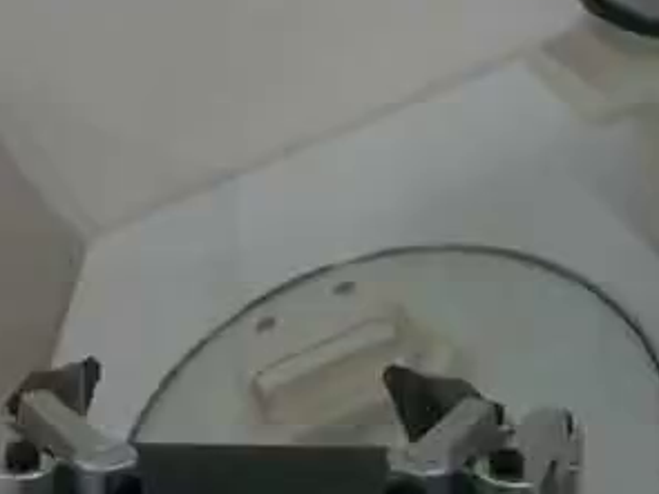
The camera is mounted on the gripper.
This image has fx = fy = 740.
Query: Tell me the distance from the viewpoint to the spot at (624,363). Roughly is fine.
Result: Roughly 37 centimeters.
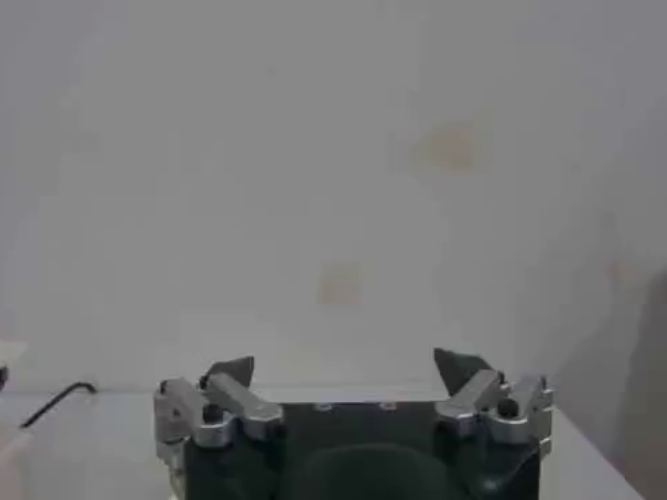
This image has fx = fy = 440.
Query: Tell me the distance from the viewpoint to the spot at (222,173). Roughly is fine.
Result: Roughly 59 centimeters.
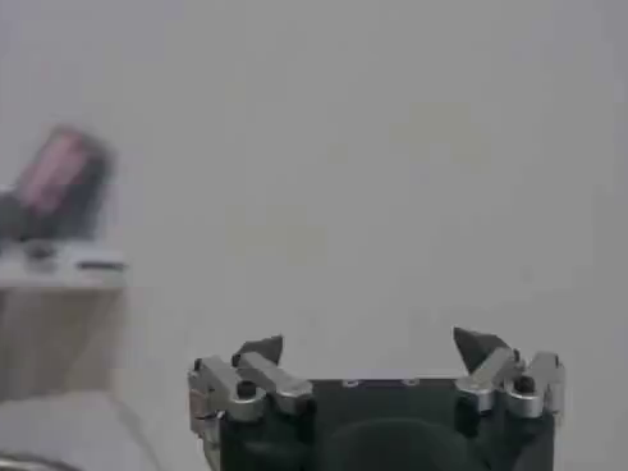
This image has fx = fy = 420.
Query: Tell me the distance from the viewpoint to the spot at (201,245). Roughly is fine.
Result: Roughly 69 centimeters.
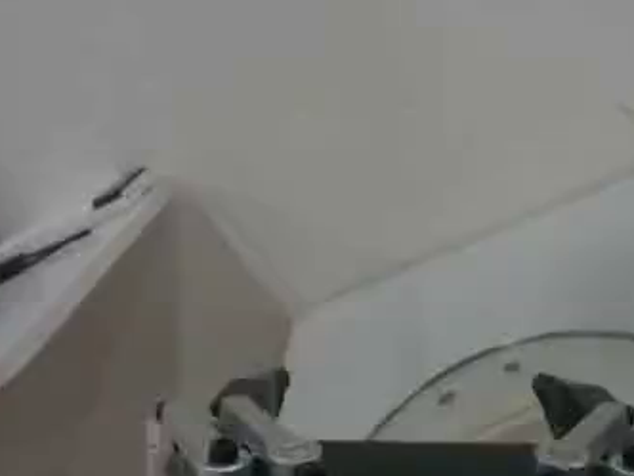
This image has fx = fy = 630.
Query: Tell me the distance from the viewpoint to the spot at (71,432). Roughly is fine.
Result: Roughly 86 centimeters.
